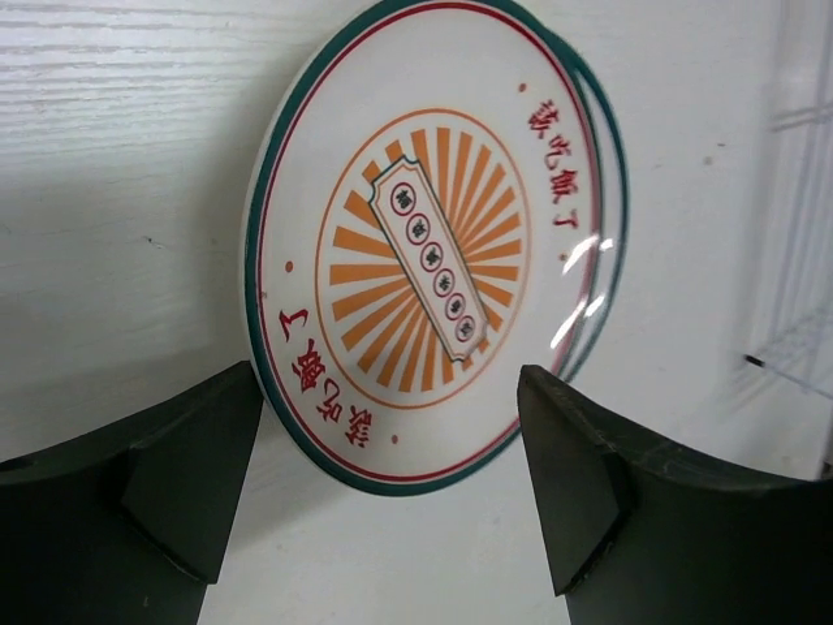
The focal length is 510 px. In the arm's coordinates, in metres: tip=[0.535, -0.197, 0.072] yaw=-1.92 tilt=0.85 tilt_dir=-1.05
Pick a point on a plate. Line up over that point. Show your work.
Plate: pixel (437, 201)
Going straight down, the gripper lands at: (332, 344)
Error right in the picture ≈ 0.048 m
Error up in the picture ≈ 0.046 m
Picture right, in the arm's axes = (cos(yaw), sin(yaw)) = (cos(-1.92), sin(-1.92)) = (-0.342, -0.940)
Picture up, in the arm's axes = (-sin(yaw), cos(yaw)) = (0.940, -0.342)
Move = error right × picture right + error up × picture up = 0.048 × (-0.342, -0.940) + 0.046 × (0.940, -0.342) = (0.027, -0.061) m
Target = tip + move = (0.535, -0.197) + (0.027, -0.061) = (0.562, -0.258) m
Length of the move = √(0.027² + (-0.061)²) = 0.067 m
Already lined up (within 0.02 m)? 0.067 ≥ 0.02, so no
